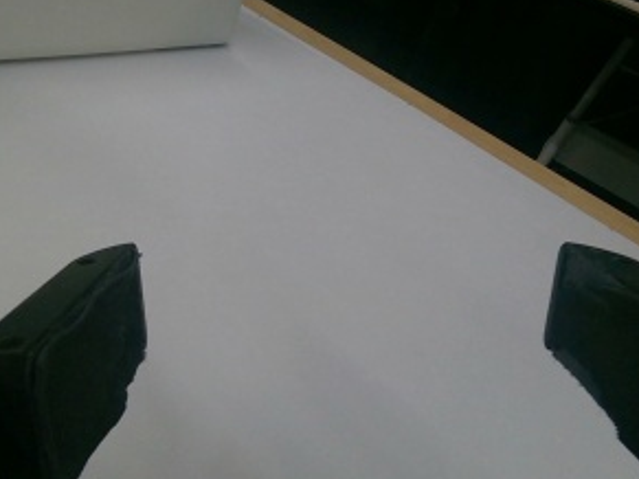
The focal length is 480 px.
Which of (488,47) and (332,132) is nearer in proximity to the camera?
(332,132)

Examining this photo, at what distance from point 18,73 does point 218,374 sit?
0.800 ft

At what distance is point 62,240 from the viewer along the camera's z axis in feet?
0.68

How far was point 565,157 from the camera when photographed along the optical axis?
163.6cm

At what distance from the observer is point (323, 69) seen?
1.486 ft

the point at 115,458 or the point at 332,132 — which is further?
the point at 332,132

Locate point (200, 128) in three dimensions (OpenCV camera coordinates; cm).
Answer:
(-7.8, -7.3, 30.9)

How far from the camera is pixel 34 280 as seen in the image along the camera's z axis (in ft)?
0.62

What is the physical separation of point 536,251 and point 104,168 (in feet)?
0.90

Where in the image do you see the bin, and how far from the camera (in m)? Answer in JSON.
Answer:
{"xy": [36, 14], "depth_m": 0.287}

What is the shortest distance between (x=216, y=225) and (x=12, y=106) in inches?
5.64

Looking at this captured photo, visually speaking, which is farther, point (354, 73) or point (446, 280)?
point (354, 73)

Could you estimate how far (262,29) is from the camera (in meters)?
0.48

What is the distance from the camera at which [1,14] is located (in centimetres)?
27.3

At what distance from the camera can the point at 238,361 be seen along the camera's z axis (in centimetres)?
19.1

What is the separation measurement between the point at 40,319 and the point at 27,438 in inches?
0.61

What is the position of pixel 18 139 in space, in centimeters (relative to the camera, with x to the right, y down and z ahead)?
(-16.1, -5.3, 24.7)

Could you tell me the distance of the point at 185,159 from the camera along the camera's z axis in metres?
0.28
